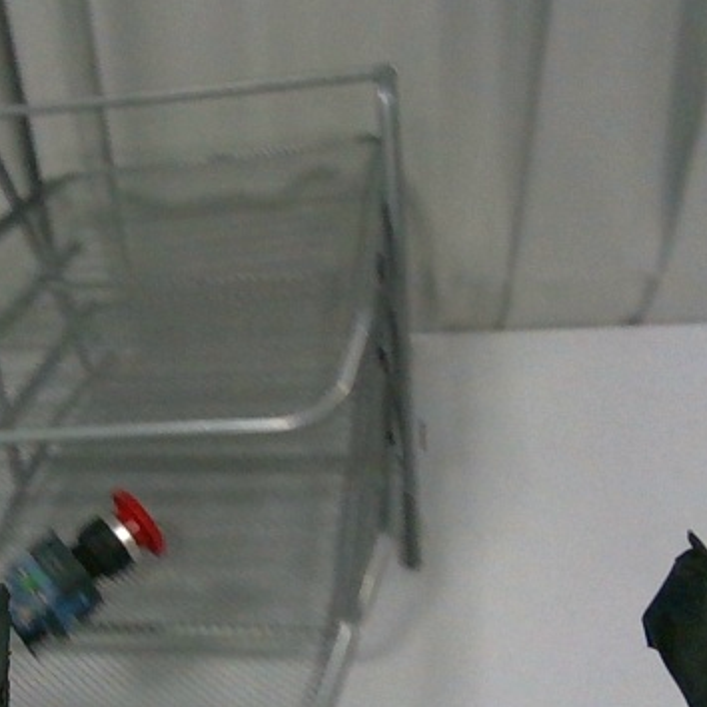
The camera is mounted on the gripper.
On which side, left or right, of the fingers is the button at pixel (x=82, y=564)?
left

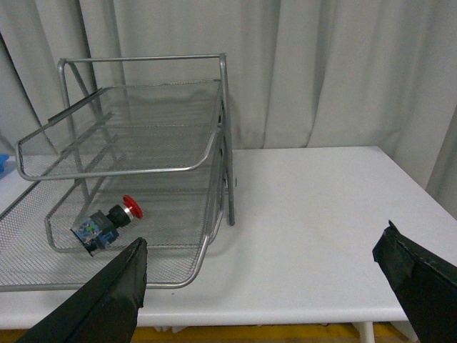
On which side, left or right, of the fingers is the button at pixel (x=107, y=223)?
left

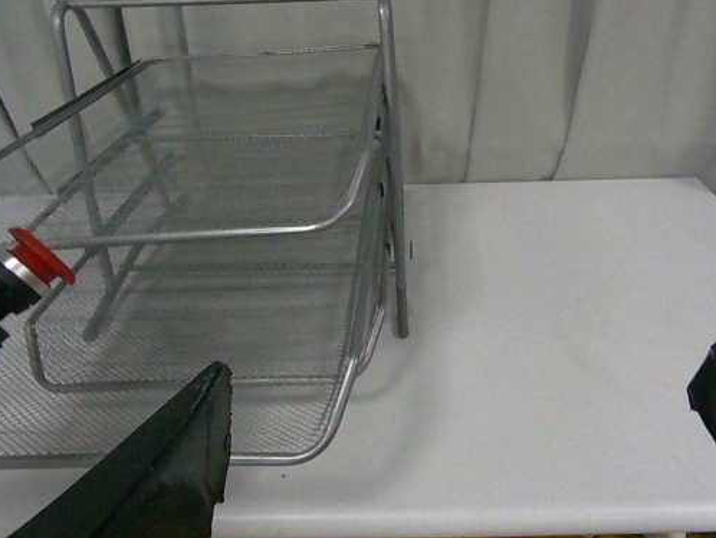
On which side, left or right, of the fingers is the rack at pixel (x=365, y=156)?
left

